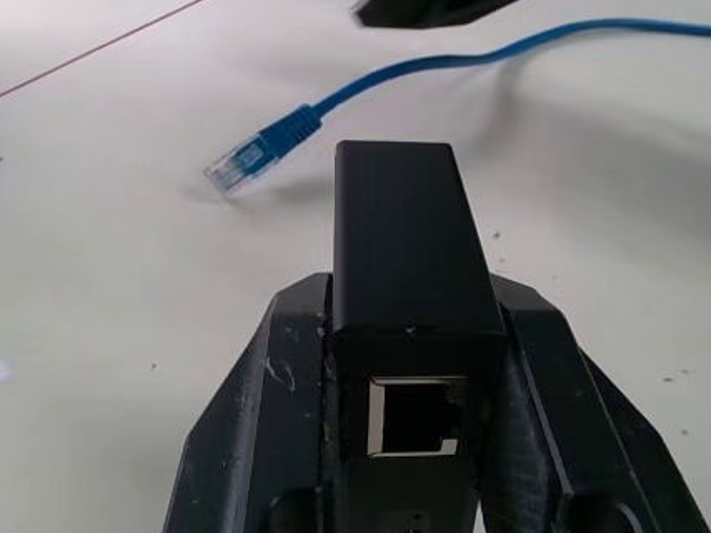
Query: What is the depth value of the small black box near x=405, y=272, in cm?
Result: 7.7 centimeters
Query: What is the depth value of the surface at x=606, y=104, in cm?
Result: 26.4 centimeters
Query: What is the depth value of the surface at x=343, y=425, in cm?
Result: 7.5 centimeters
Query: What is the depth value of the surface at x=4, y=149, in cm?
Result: 21.6 centimeters
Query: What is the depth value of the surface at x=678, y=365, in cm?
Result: 17.0 centimeters
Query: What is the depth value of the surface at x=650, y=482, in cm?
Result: 6.3 centimeters
